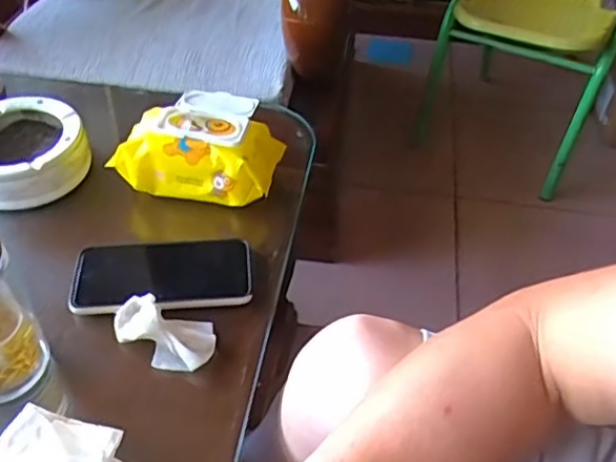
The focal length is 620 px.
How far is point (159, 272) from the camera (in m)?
0.58
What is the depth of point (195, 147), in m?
0.65
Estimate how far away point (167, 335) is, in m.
0.53
